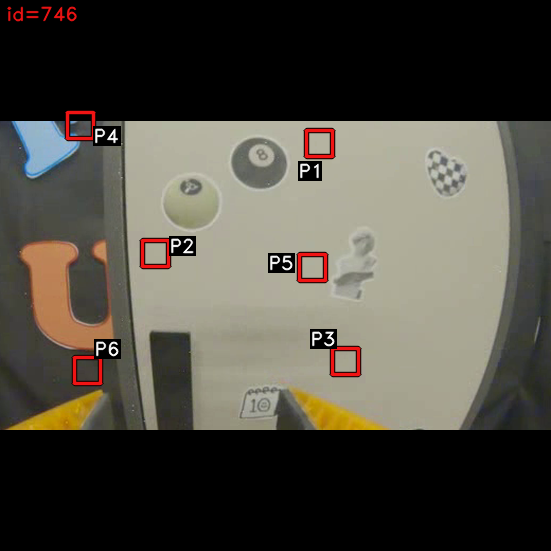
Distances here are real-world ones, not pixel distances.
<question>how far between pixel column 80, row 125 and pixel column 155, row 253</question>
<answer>0.689 metres</answer>
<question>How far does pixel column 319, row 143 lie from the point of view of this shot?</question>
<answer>0.281 metres</answer>
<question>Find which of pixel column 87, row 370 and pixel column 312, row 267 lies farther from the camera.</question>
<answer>Pixel column 87, row 370</answer>
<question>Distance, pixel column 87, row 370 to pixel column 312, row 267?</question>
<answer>0.749 metres</answer>
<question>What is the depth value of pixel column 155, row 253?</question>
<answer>0.274 metres</answer>
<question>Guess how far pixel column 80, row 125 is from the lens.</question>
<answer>0.676 metres</answer>
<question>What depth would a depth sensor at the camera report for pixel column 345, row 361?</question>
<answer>0.317 metres</answer>
